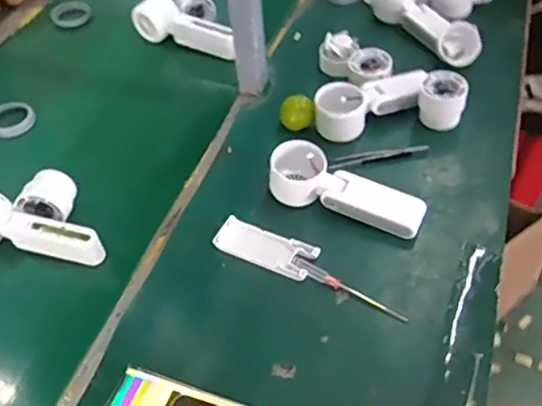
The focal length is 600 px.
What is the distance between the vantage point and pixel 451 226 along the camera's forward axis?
61.4 centimetres

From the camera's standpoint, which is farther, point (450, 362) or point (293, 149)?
point (293, 149)

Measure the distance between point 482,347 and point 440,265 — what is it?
0.307ft

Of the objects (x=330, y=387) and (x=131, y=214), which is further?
(x=131, y=214)

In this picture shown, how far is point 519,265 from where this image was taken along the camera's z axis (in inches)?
43.22

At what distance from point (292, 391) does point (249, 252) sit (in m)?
0.15

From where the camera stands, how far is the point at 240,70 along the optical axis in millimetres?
782

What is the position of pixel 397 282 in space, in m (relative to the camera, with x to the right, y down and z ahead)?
(0.124, 0.077, 0.581)

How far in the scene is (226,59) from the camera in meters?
0.87

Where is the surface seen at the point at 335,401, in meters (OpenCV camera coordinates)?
(0.055, 0.169, 0.507)

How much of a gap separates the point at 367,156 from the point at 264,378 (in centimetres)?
28.3

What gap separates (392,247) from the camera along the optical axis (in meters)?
0.62

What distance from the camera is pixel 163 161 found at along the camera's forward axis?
0.98m

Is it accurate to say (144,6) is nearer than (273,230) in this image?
No

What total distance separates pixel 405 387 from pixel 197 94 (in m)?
0.56

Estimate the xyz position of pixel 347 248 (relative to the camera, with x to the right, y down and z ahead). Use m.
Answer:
(0.079, 0.047, 0.615)

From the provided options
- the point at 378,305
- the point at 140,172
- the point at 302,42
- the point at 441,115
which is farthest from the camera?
the point at 140,172

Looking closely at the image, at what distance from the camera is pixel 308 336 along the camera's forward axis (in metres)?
0.55

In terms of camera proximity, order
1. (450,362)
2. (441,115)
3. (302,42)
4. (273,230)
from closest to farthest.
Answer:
(450,362) < (273,230) < (441,115) < (302,42)

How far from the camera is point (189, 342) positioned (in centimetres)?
55.7

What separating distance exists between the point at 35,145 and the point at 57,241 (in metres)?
0.41

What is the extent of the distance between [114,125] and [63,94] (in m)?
0.09

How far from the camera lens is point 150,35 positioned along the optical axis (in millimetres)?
912
